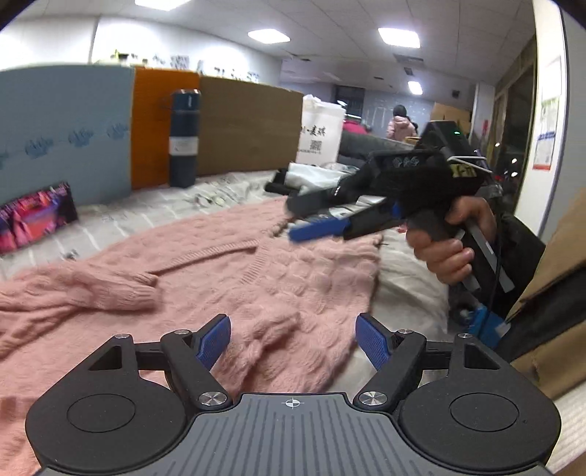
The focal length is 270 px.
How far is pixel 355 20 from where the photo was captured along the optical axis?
2.750 metres

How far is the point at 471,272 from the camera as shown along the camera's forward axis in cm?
21.5

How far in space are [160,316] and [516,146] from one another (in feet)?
15.499

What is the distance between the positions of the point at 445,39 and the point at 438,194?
14.093 feet

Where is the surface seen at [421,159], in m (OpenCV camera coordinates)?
(0.097, -0.072, 0.187)

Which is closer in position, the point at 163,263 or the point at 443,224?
the point at 443,224

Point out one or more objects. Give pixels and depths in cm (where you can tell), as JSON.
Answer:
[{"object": "pink cable-knit sweater", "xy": [234, 278]}, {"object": "printed bed sheet", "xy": [154, 209], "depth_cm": 39.1}]

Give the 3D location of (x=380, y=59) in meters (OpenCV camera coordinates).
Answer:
(1.630, -3.710, 4.108)

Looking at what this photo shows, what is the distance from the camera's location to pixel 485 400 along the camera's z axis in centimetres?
5.0

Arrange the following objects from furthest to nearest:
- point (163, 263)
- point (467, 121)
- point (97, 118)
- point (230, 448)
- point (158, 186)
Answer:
point (467, 121), point (158, 186), point (97, 118), point (163, 263), point (230, 448)

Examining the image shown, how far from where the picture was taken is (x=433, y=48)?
2.988 m

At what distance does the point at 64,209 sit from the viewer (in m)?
0.316

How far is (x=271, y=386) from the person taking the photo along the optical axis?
140 mm

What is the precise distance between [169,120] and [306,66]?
19.781 feet

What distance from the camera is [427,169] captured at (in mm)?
185

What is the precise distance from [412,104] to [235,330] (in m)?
6.779

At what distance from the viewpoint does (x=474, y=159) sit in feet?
0.658

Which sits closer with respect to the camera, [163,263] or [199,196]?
[163,263]
